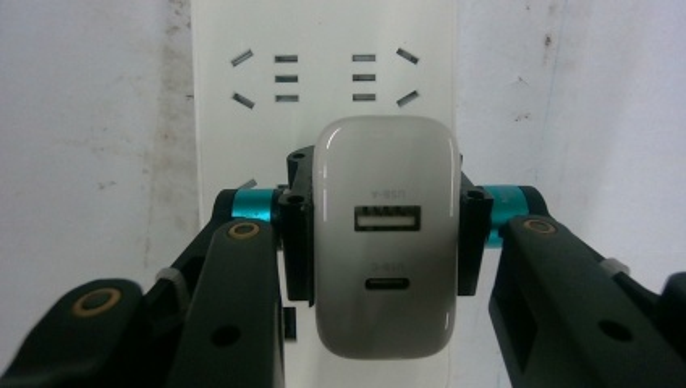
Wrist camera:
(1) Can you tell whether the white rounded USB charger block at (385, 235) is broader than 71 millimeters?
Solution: no
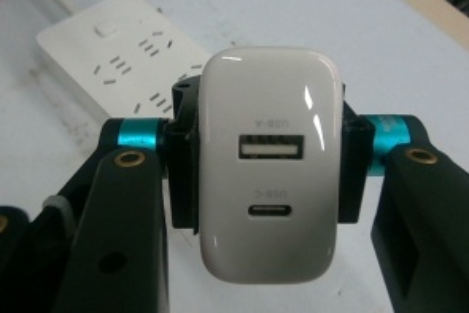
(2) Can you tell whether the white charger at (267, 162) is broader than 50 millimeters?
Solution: no
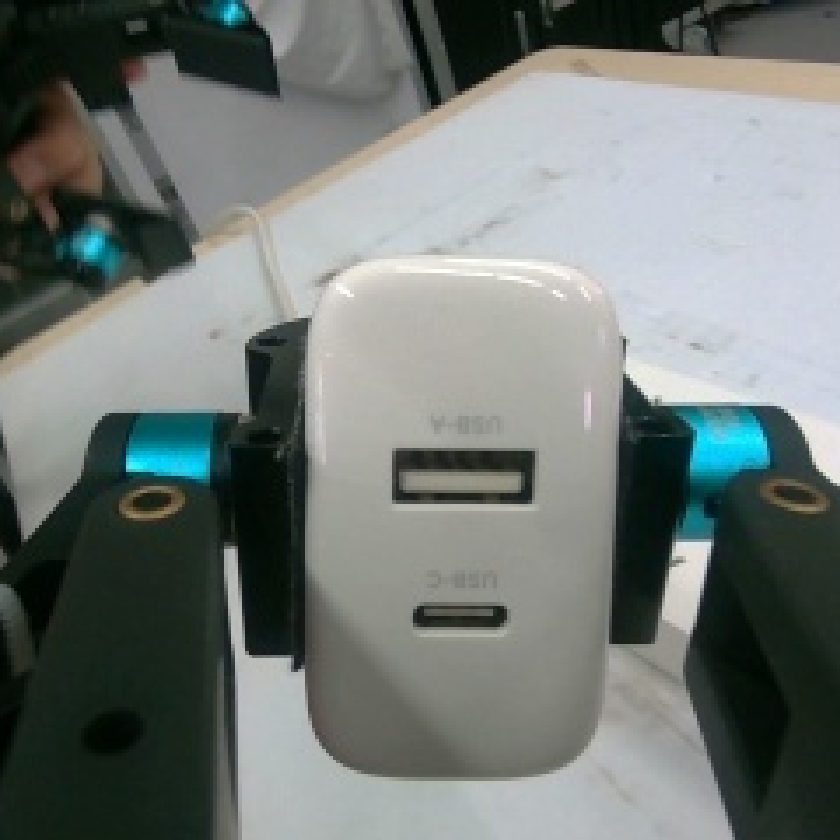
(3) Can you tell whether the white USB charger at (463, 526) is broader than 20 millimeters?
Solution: yes
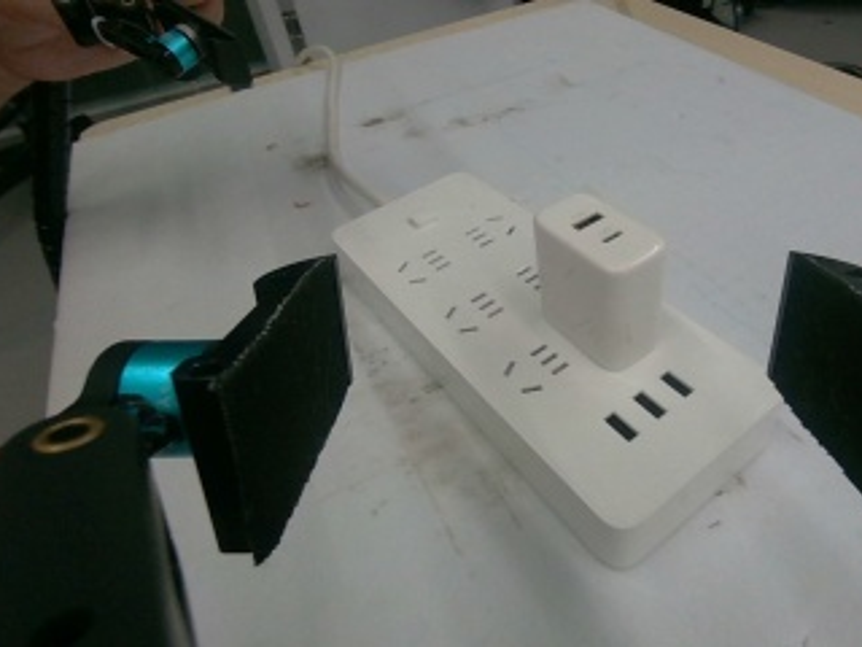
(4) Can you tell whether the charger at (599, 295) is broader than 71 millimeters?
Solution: no
